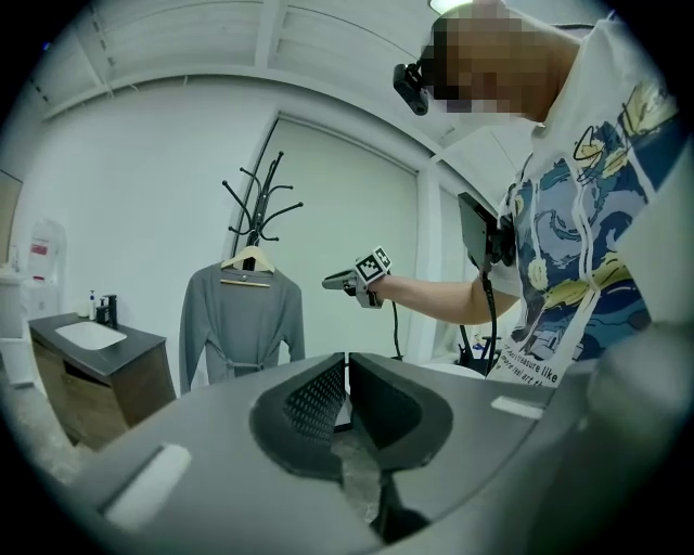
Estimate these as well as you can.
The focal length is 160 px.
### Along the viewing direction, how far away is the garment located at (x=241, y=320) in inches? Answer in JSON.
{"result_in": 22}

### Camera-to-spot at (x=461, y=266) range in inches? Answer in JSON.
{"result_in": 72}

### Order the black coat rack located at (x=261, y=201) and the spot at (x=476, y=179) by distance to the camera: which is closest? Answer in JSON.
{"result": "black coat rack located at (x=261, y=201)"}

### Which one's further back, the spot at (x=277, y=242) or the spot at (x=427, y=262)? Answer in JSON.
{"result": "spot at (x=427, y=262)"}

